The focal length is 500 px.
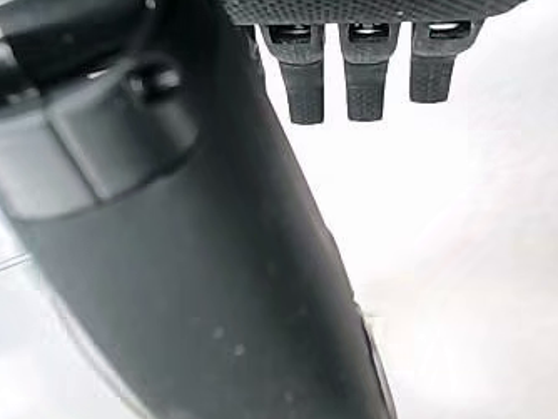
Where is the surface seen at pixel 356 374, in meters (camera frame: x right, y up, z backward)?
(0.013, -0.027, -0.084)

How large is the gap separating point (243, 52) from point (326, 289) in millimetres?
37

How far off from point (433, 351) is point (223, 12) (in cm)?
69.7

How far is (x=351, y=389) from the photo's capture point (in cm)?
8.4

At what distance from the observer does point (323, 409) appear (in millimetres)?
81

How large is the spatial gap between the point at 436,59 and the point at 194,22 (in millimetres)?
90

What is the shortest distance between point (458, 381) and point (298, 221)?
0.69 m

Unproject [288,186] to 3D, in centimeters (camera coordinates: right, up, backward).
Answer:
(0.1, 0.3, -6.9)

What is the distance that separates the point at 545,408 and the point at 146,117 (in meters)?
0.70

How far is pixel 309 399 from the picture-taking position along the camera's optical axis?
3.12 inches

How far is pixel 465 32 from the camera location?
0.358 feet

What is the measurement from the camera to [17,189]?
5.7 centimetres

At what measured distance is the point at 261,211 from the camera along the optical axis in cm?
6.5

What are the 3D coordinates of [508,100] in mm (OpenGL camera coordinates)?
(245, 117, -516)

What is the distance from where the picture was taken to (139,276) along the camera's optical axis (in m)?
0.06

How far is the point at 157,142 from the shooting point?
0.06 m

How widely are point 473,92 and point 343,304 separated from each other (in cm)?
51.8

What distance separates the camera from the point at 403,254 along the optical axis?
2.174 feet
